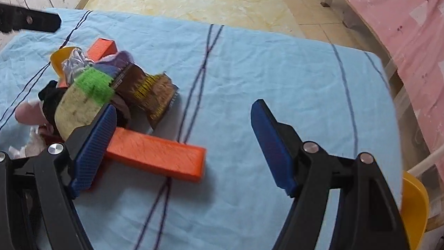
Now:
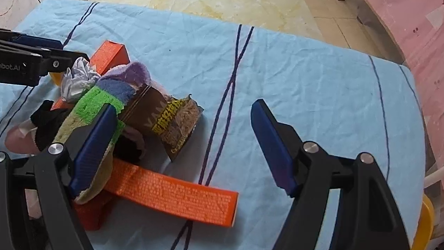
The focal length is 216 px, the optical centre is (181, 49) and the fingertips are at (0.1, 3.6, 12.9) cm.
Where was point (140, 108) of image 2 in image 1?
[125, 80]
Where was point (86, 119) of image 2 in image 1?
[83, 89]
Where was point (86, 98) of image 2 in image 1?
[83, 75]
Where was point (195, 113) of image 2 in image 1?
[170, 87]
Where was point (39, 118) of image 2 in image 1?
[46, 93]
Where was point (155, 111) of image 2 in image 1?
[137, 82]
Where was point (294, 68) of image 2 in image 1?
[258, 56]
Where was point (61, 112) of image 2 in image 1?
[63, 88]
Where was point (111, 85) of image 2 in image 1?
[103, 67]
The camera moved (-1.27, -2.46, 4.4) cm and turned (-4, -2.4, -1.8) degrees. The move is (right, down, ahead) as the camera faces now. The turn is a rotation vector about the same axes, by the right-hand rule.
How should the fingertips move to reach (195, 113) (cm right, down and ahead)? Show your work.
In image 1: (170, 87)
Lens distortion: small
With the camera's turn undone = (170, 87) rotated by (4, 2.4, 1.8) degrees = (178, 71)
Shift in y = 71 - 113 = -42 px
Pixels from centre = 71 - 49 = 22 px
Depth = (focal length × move down - pixels from centre × move ahead) / shift = (216 × (-2.46) - 22 × 4.4) / (-42) = (-531.36 - 96.8) / (-42) = -628.16 / (-42) = 15.0 cm
Right of the camera = (x - centre x) × depth / focal length = (195 - 181) × 15.0 / 216 = 1.0 cm
Down from the camera = (y - centre y) × depth / focal length = (113 - 49) × 15.0 / 216 = 4.4 cm
Offset = (right, down, depth) - fingertips = (1.0, 4.4, 15.0) - (0.1, 3.6, 12.9) = (0.9, 0.8, 2.1) cm
Between the fingers? no
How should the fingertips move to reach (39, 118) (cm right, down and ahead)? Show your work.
In image 1: (46, 93)
Lens distortion: too large to triangulate
Depth by eye ≈ 11.4 cm
Right of the camera ≈ -9.4 cm
Down from the camera ≈ 4.5 cm
Offset = (right, down, depth) - fingertips = (-9.4, 4.5, 11.4) - (0.1, 3.6, 12.9) = (-9.5, 0.9, -1.5) cm
Between the fingers? no
